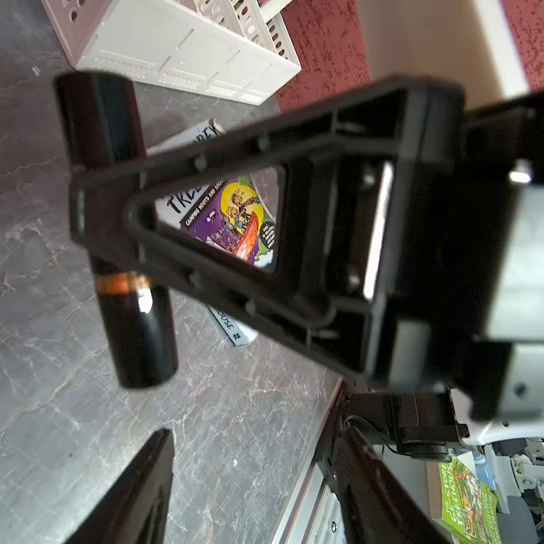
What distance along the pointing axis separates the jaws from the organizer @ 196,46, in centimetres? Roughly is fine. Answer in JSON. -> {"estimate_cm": 31}
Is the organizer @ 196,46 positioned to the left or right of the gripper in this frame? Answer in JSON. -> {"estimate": "left"}
